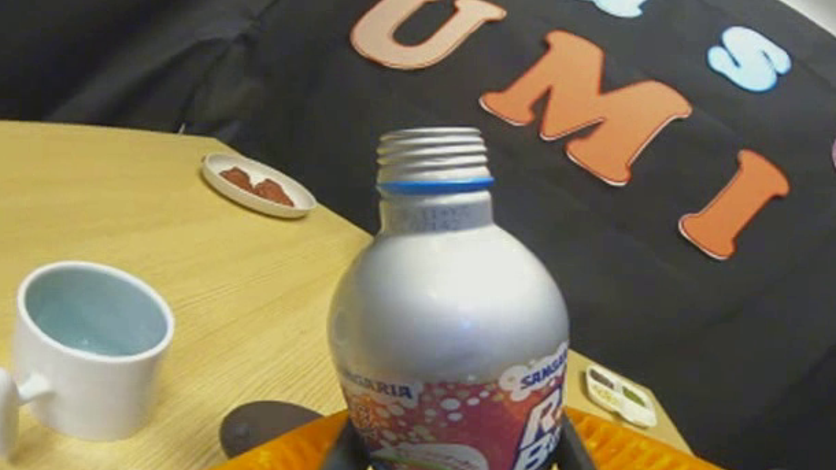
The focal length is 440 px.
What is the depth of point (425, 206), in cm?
10.5
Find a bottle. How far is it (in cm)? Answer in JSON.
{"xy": [451, 351], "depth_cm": 9.6}
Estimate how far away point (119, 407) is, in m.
0.156
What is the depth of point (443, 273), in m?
0.101
